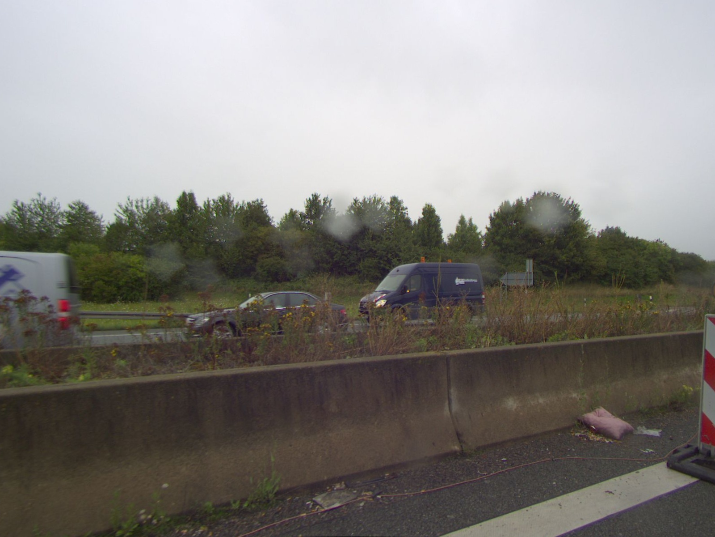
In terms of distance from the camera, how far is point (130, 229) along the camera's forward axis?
6042 cm

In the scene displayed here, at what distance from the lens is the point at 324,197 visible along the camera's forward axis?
61.6 metres

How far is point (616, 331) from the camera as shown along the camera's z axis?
622 centimetres

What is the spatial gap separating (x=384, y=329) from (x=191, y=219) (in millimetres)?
56430

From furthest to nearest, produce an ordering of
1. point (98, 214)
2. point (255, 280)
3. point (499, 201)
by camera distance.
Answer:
point (98, 214) > point (499, 201) > point (255, 280)

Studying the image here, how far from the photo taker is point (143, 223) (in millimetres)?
56619

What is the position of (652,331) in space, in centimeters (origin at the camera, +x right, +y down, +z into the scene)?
(367, 75, 550)

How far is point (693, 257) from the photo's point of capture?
57583 millimetres

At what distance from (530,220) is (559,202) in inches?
182

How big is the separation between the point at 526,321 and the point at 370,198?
51567 millimetres

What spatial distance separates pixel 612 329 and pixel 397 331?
3263 millimetres

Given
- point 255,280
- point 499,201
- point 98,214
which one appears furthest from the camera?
point 98,214

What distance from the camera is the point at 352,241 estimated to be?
53.0 m

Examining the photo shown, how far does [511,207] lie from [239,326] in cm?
5335

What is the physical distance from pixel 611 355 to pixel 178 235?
185 feet

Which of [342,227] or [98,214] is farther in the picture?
[98,214]

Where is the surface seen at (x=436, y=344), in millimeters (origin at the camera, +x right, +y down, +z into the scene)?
(940, 867, 5233)

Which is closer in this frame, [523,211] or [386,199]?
[523,211]

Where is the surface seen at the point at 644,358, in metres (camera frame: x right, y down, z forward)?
(3.44, 1.03, 5.29)

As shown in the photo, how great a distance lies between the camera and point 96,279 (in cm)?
619

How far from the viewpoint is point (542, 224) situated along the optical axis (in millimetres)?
52779

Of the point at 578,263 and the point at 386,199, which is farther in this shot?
the point at 386,199

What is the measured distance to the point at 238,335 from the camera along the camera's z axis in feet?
16.1
